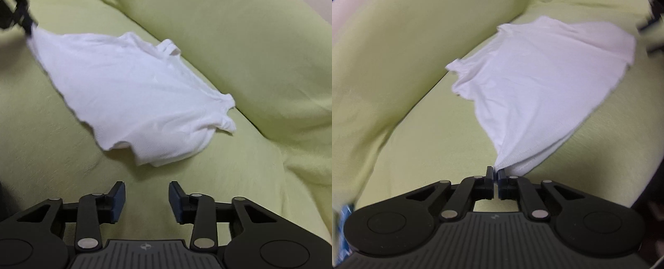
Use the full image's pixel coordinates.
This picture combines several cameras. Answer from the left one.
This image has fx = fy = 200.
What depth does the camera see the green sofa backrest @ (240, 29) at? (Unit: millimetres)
Somewhere near 477 millimetres.
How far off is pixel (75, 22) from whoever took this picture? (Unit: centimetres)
39.6 centimetres.
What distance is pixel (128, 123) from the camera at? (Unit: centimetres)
It's roughly 22.1 centimetres from the lens.
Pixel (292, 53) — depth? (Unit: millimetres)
Depth: 424 millimetres.
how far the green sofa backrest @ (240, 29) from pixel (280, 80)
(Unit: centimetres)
Roughly 17.8 centimetres.
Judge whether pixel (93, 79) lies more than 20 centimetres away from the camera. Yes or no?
yes
